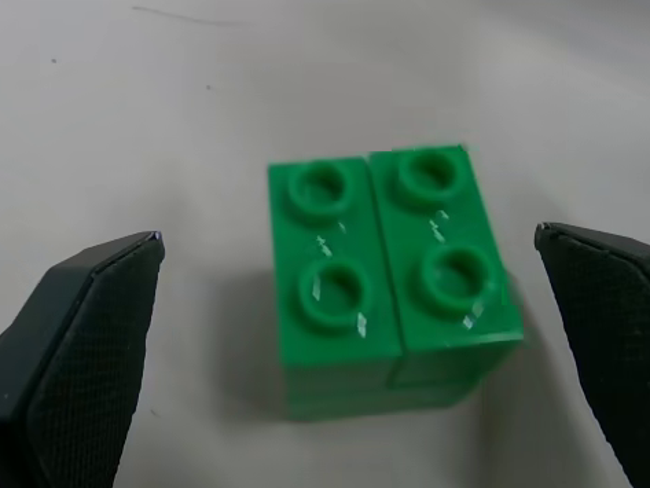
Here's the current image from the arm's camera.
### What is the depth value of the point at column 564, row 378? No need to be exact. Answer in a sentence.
The distance between the lens and the point at column 564, row 378 is 10 centimeters.

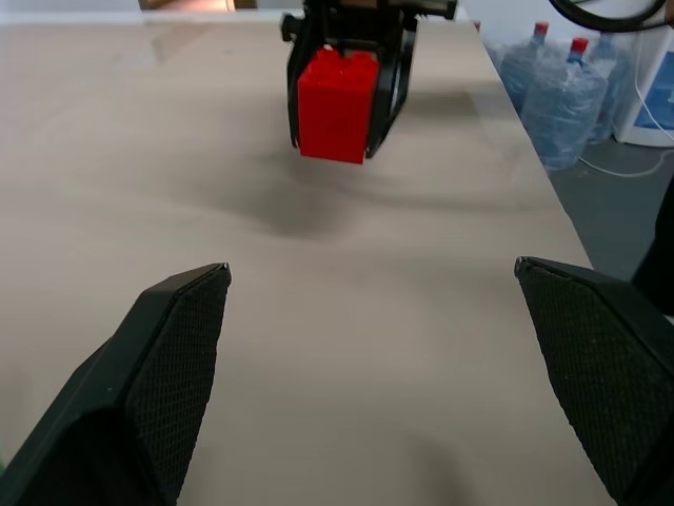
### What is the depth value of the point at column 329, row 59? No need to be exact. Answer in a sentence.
The distance between the lens and the point at column 329, row 59 is 19 centimeters.

